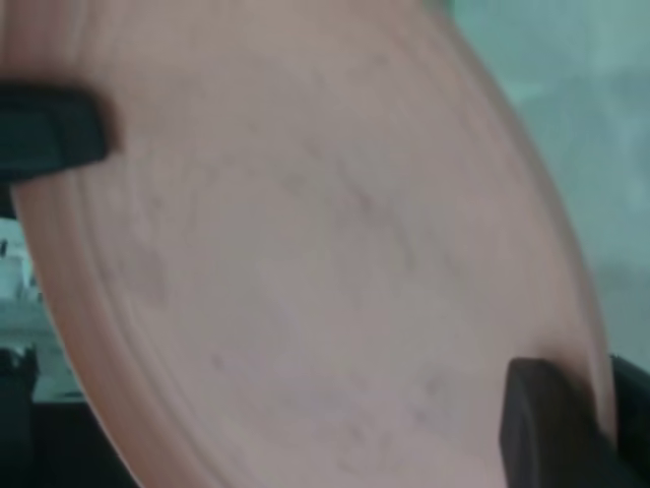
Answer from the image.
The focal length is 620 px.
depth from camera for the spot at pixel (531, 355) approximately 139mm
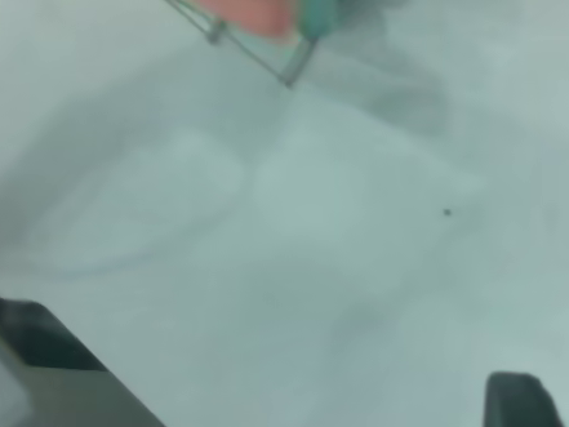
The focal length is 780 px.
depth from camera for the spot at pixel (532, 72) approximately 509mm
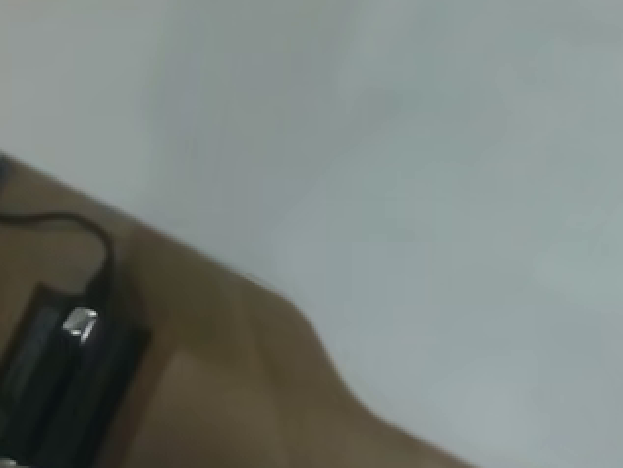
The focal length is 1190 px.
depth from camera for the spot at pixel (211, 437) approximately 1403mm
